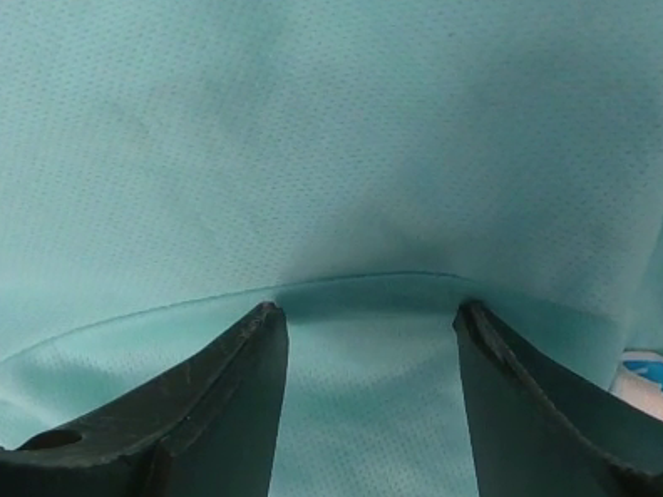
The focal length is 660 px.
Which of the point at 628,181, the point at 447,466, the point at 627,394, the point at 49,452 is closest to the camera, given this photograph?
the point at 49,452

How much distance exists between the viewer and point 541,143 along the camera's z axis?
12.1cm

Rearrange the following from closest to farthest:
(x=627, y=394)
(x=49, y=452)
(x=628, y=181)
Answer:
(x=49, y=452) < (x=628, y=181) < (x=627, y=394)

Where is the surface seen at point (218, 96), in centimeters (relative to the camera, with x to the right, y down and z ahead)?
(-2.2, -3.0, 13.2)

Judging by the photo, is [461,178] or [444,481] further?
[444,481]

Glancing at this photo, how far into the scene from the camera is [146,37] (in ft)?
0.425

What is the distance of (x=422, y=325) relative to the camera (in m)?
0.149

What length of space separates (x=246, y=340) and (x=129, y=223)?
50 millimetres

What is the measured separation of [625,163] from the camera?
0.118 meters

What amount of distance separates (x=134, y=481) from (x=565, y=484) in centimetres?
4.4

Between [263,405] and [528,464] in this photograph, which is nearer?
[528,464]

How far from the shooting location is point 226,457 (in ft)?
0.315

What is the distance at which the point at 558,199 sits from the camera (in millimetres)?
126

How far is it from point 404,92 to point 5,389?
14.6 centimetres

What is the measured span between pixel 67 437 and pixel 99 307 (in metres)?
0.096

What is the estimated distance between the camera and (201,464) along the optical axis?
0.083 m

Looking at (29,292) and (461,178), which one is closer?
(461,178)

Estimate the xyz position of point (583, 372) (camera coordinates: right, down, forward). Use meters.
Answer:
(0.056, 0.028, 0.143)

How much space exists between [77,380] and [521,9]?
14.5 cm

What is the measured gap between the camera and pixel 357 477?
175mm

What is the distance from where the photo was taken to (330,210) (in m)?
0.139

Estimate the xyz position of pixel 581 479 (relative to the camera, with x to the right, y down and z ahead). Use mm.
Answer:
(25, 23, 63)
